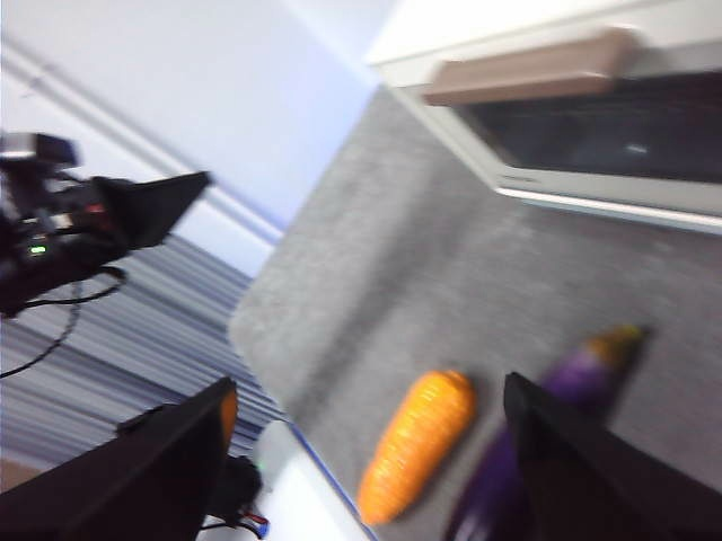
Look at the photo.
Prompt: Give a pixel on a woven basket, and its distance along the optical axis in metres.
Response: not in this picture

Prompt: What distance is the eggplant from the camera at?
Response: around 0.335 metres

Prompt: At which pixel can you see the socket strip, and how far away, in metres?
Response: no socket strip visible

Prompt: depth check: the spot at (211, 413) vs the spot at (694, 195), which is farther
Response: the spot at (694, 195)

